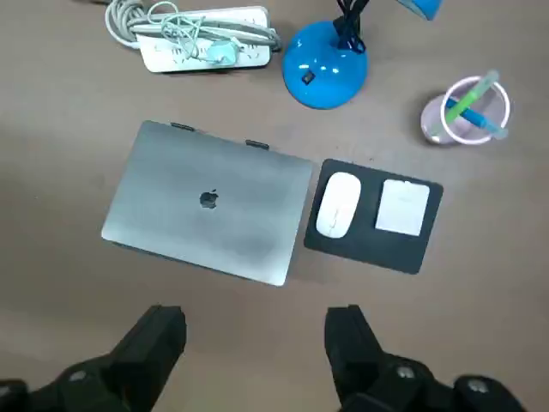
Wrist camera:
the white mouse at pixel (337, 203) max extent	4.4 inches.
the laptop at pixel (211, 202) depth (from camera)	21.2 inches.
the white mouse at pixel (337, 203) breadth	2.3 inches.
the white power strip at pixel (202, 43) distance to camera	19.4 inches.
